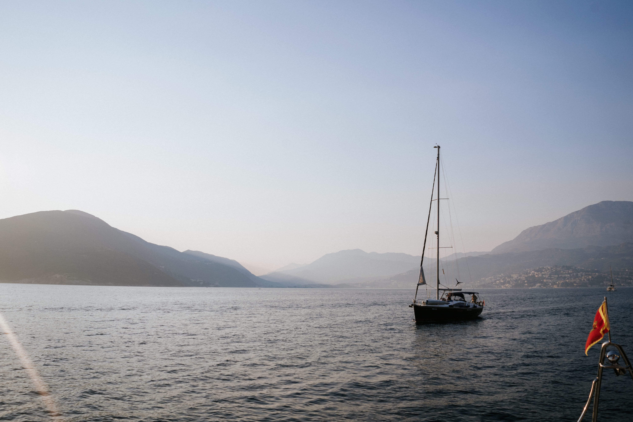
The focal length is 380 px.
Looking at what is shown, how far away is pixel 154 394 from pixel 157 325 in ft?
133

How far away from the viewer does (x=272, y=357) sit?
1300 inches

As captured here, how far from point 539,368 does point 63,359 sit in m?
37.7

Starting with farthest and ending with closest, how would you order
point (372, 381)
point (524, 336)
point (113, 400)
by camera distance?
point (524, 336)
point (372, 381)
point (113, 400)

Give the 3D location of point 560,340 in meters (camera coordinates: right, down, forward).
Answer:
(28.15, 14.91, 43.75)

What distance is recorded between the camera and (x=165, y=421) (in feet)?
56.9

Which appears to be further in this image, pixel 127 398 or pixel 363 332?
pixel 363 332

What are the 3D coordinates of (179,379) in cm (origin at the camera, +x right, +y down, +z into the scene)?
(-903, 1111, 2498)

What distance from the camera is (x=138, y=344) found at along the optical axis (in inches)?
1545

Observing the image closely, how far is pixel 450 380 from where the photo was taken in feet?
82.6

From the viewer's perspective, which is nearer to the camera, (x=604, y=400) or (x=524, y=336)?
(x=604, y=400)

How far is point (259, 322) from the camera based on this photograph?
6334 cm

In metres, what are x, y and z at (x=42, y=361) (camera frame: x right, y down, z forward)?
(-21.72, 11.95, 30.14)

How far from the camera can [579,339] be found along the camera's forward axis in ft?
145

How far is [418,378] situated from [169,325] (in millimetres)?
43750

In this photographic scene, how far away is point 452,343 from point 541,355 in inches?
349

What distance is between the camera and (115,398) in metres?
21.1

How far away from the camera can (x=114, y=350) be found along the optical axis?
35719mm

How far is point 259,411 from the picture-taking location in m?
18.8

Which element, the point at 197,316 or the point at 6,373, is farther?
the point at 197,316

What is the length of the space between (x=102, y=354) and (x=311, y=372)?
767 inches

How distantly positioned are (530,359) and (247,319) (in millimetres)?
48030

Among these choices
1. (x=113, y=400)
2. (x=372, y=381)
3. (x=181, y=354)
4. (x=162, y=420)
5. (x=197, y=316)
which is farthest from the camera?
(x=197, y=316)
